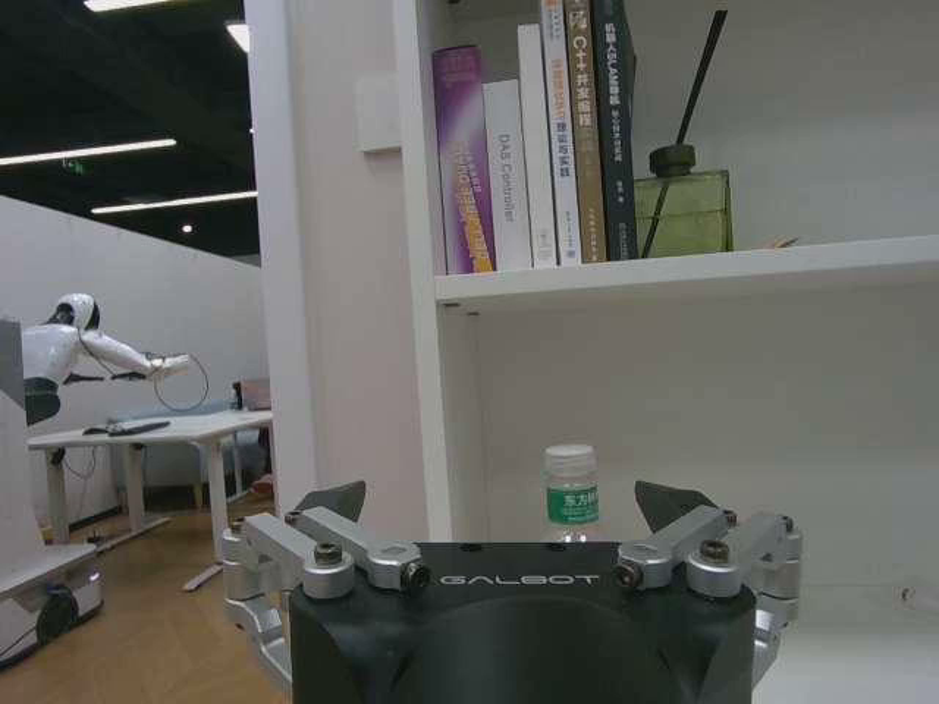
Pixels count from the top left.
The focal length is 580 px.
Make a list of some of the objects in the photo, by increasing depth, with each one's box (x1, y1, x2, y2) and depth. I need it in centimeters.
1. clear plastic bottle: [544, 444, 600, 543]; 44.8 cm
2. black book: [593, 0, 638, 261]; 47.0 cm
3. brown book: [563, 0, 607, 263]; 47.2 cm
4. white book: [541, 0, 581, 265]; 47.5 cm
5. white book: [518, 23, 558, 268]; 47.7 cm
6. white book: [483, 79, 533, 271]; 48.8 cm
7. purple book: [433, 47, 496, 274]; 49.2 cm
8. green glass bottle: [635, 144, 732, 258]; 52.6 cm
9. white bookshelf: [395, 0, 939, 692]; 62.9 cm
10. white humanoid robot: [0, 293, 189, 669]; 216.7 cm
11. white desk: [28, 411, 273, 591]; 285.5 cm

